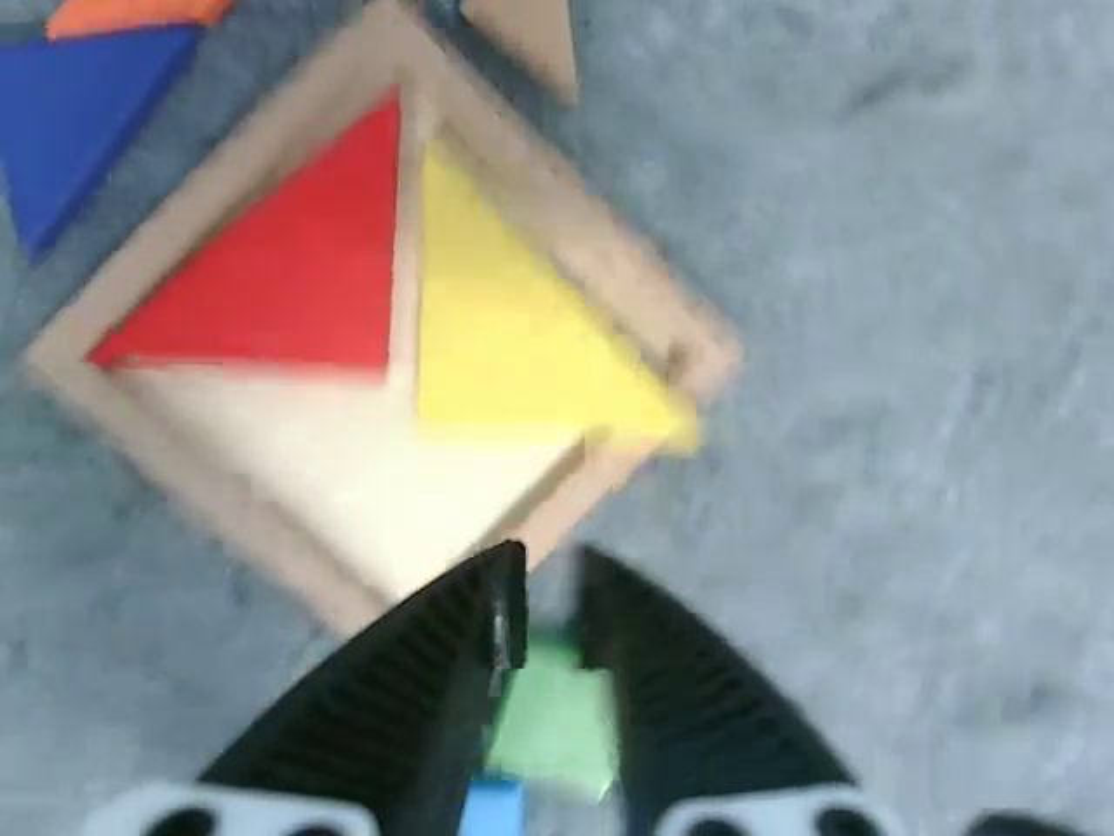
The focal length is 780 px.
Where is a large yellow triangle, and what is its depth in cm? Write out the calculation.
Pixel: (514, 331)
Edges: (419, 432), (573, 285)
Size in the image = √((573 - 419)² + (432 - 285)²) = 213 px
Actual size ≈ 5.3 cm
Depth = focal length × actual size / size in the image = 780 × 5.3 / 213 = 19.4 cm
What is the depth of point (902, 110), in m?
0.198
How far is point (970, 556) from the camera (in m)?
0.214
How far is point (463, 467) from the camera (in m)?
0.198
